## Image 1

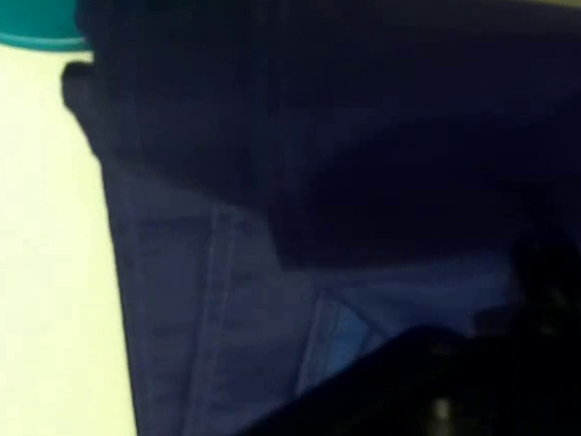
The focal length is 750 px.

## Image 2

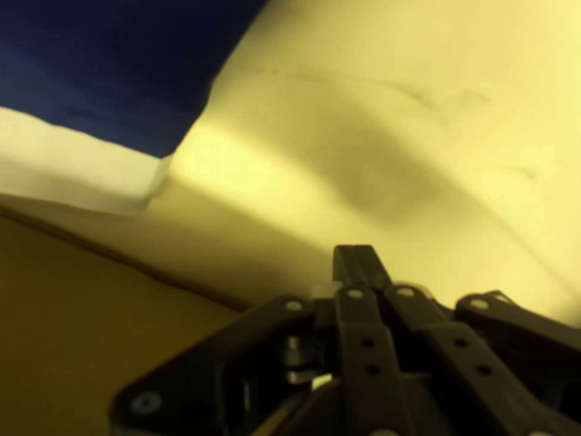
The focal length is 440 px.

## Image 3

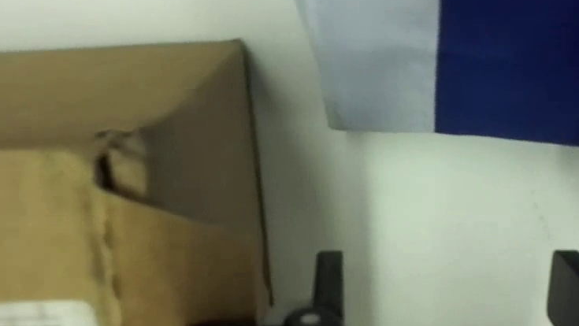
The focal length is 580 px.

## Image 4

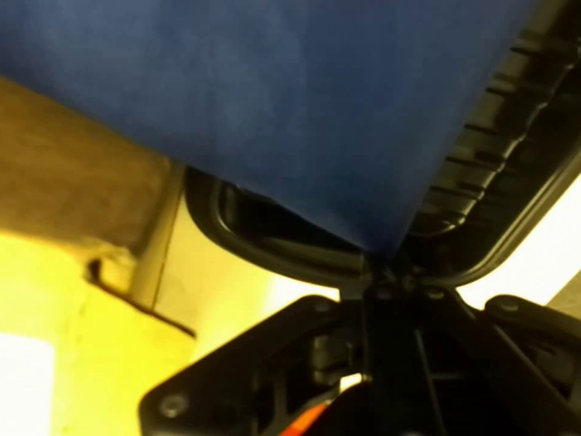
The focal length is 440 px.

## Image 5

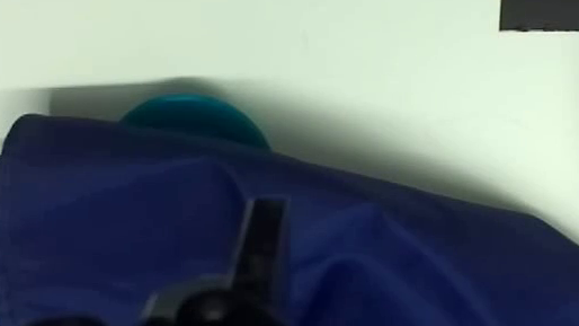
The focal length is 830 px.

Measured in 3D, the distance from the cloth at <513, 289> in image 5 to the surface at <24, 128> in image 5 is 11.0 inches.
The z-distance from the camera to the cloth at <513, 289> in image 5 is 17.5 inches.
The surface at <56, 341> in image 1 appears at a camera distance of 9.1 inches.
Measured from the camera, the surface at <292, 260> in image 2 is 8.9 inches away.
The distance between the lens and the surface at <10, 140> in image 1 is 7.7 inches.
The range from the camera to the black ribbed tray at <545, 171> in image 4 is 7.4 inches.
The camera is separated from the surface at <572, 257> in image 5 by 18.3 inches.
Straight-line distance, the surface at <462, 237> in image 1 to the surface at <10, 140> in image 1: 4.4 inches.
